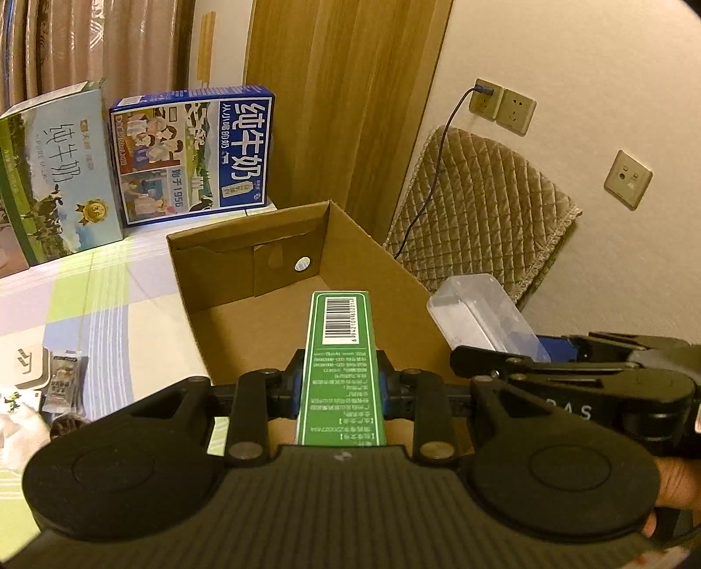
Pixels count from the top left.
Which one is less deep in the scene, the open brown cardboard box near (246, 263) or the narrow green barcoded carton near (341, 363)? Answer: The narrow green barcoded carton.
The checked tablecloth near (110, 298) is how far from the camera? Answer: 38.5cm.
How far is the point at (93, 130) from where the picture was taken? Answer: 33.2cm.
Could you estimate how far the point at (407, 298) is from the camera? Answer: 34.0cm.
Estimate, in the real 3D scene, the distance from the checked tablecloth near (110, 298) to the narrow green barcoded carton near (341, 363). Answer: 42.4cm.
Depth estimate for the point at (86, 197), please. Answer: 38.7cm.
